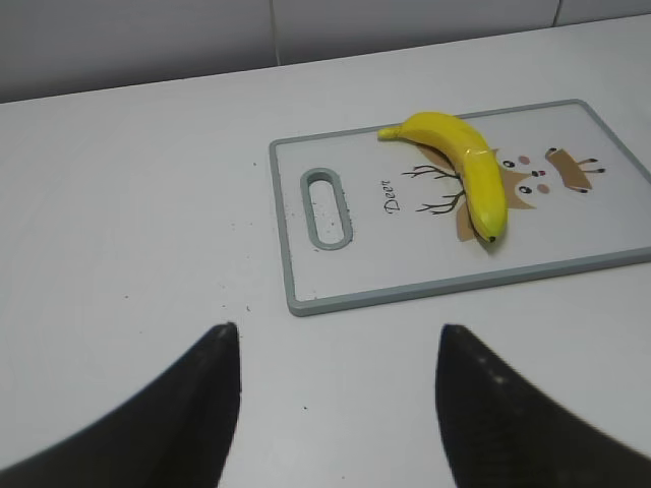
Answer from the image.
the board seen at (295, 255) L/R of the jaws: Left
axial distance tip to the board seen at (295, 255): 12.2 in
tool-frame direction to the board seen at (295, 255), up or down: Down
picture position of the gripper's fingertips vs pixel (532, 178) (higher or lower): Lower
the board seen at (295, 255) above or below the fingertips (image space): Above
